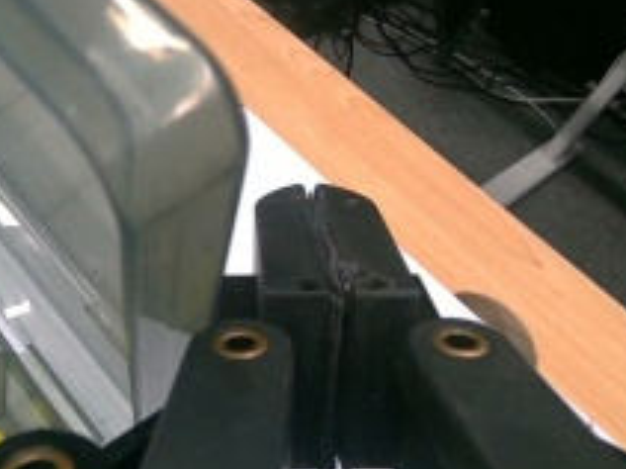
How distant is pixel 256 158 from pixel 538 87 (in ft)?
5.618

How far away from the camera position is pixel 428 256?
319 mm

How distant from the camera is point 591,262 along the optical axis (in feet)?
4.761

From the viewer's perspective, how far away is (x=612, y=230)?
155.4 cm

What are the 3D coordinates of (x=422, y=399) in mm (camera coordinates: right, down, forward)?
(11, 17, 68)

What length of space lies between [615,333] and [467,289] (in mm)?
79

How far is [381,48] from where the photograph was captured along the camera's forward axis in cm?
170.5

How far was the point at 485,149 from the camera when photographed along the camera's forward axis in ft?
5.182

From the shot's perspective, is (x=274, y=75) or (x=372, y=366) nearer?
(x=372, y=366)

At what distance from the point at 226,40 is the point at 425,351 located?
33.2cm

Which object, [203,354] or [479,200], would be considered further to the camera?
[479,200]

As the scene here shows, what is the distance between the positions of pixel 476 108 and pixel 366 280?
1688mm

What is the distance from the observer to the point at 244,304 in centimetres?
8.6

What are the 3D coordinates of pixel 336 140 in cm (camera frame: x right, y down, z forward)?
(1.2, -5.1, 34.8)

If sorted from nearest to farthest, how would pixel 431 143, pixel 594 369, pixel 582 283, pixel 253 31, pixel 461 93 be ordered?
pixel 594 369, pixel 582 283, pixel 253 31, pixel 431 143, pixel 461 93

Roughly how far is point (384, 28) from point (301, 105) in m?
1.499

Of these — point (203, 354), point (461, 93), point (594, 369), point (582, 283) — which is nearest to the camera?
point (203, 354)

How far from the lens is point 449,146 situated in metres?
1.539

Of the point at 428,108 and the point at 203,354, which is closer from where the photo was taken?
the point at 203,354

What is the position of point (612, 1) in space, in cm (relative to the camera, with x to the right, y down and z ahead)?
(74.8, -58.6, 165.4)

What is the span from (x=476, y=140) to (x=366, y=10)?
18.96 inches

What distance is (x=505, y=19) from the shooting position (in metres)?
1.823

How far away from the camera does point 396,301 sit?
80mm
